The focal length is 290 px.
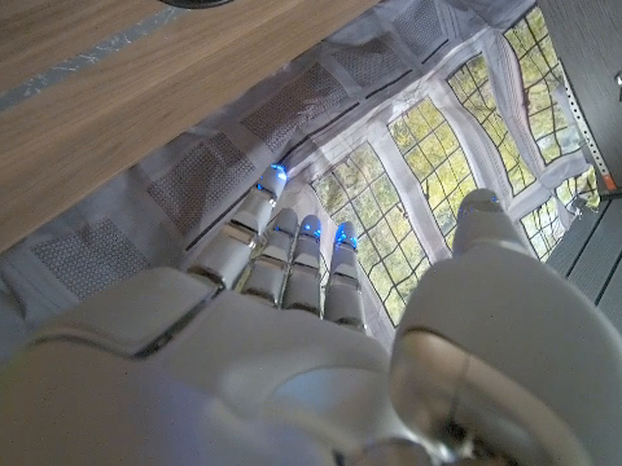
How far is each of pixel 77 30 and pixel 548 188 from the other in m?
1.113

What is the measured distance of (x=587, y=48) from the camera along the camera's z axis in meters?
1.521

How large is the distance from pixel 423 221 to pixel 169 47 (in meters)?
0.543

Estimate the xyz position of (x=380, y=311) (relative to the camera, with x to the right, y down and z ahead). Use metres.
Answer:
(0.150, 0.155, 0.599)

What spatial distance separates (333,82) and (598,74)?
1914mm

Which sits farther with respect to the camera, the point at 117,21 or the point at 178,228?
the point at 178,228

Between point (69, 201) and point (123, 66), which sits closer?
point (123, 66)

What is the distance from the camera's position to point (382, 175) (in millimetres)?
596

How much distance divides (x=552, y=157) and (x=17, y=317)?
1316mm

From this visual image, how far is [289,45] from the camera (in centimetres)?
55.7

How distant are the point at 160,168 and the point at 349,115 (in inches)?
14.55

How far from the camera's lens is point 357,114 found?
23.59 inches

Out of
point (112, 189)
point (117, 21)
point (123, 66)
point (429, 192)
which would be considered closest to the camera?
point (117, 21)

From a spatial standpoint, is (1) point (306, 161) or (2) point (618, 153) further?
(2) point (618, 153)

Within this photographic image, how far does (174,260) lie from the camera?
0.517 metres

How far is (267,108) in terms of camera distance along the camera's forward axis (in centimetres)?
57.5

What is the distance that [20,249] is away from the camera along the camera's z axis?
463 mm

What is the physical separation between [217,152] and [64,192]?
0.225 metres

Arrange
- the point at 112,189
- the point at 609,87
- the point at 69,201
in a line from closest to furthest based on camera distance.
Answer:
1. the point at 69,201
2. the point at 112,189
3. the point at 609,87

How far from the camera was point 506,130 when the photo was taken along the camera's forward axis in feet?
2.679

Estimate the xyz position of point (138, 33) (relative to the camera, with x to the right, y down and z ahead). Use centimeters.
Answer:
(-16.4, -17.6, 29.3)

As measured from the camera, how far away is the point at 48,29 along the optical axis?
0.234 meters

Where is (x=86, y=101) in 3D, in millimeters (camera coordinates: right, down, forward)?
(-233, -126, 322)
